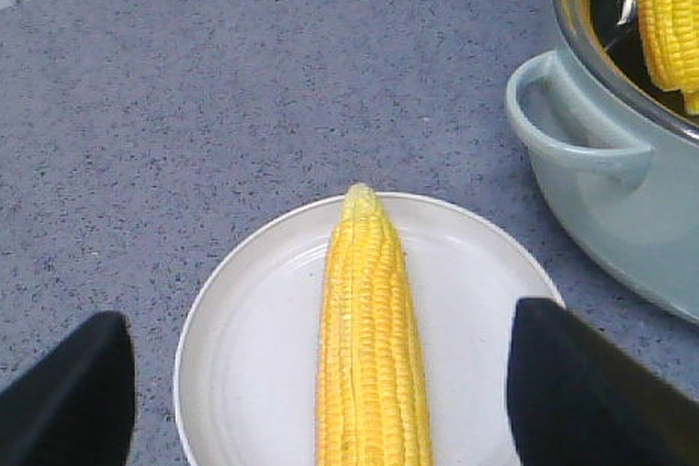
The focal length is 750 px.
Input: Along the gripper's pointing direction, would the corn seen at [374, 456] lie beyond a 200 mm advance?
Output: No
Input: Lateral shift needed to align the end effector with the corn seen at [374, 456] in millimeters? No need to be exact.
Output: 25 mm to the right
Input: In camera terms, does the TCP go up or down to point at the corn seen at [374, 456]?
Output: Down
